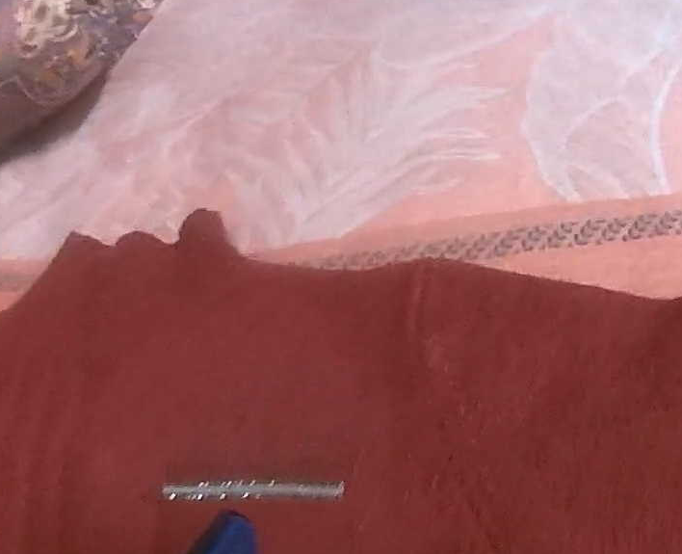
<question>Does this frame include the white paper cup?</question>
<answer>no</answer>
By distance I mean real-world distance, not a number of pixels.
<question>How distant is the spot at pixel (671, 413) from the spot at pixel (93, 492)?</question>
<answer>around 24.4 cm</answer>
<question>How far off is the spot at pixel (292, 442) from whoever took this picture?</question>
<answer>around 22.5 cm</answer>
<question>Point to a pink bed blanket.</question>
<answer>(495, 120)</answer>
